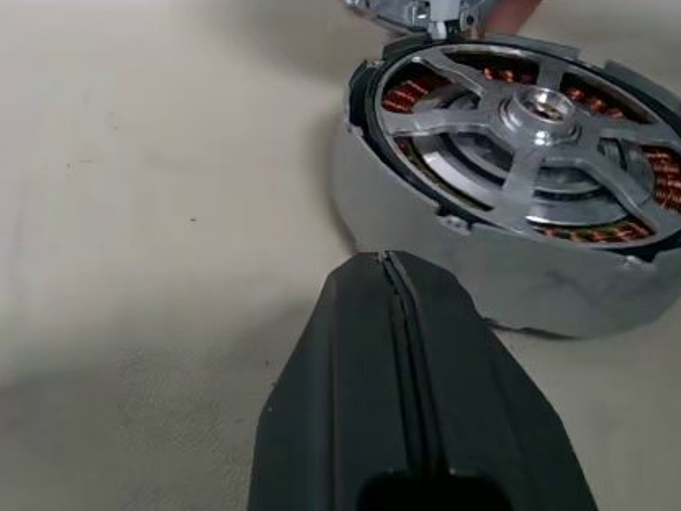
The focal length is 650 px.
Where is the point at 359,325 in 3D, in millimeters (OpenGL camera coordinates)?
(2, -8, -74)

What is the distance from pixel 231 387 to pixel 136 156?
0.249 ft

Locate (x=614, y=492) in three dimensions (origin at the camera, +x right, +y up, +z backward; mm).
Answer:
(48, -42, -116)

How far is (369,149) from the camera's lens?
0.448 feet

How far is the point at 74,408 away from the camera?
0.118m

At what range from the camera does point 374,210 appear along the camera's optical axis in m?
0.140

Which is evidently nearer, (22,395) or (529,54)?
(22,395)

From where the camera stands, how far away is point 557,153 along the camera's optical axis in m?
0.141

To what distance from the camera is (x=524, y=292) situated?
0.433 feet

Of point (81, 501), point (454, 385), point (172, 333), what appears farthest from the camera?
point (172, 333)

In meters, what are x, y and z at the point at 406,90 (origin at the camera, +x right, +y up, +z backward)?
(0.016, 0.041, -0.159)

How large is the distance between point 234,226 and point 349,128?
3.7cm

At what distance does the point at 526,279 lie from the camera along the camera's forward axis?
5.10 inches

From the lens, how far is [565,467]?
6.3 centimetres

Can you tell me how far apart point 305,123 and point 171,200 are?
50 millimetres

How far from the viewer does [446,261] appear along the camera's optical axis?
0.426 feet

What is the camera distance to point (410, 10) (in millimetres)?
175

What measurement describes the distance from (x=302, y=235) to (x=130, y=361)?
0.050 meters

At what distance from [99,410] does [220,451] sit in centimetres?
2.4

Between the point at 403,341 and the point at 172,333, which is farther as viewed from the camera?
the point at 172,333

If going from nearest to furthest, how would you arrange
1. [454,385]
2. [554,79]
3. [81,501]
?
[454,385], [81,501], [554,79]

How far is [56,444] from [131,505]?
18 millimetres

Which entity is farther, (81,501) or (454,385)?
(81,501)
